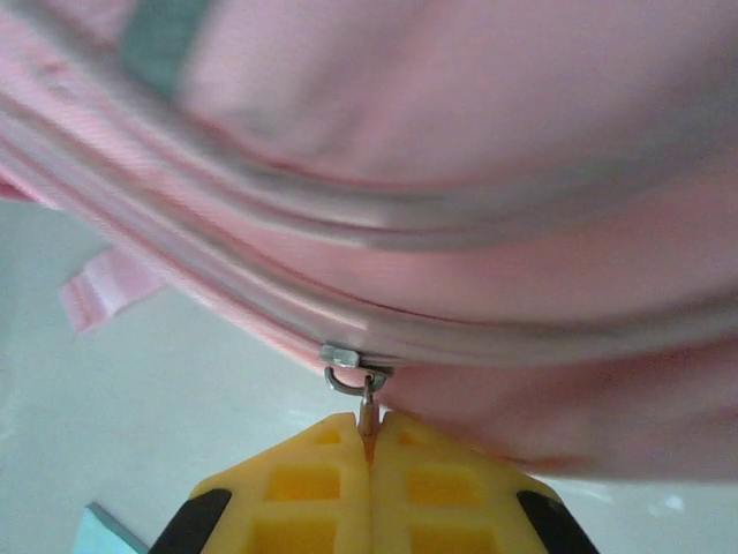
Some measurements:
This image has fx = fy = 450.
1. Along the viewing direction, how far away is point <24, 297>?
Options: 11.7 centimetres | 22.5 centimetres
22.5 centimetres
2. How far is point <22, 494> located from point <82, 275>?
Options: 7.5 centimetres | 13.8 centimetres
13.8 centimetres
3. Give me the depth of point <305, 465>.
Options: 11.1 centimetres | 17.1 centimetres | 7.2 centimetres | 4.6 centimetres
7.2 centimetres
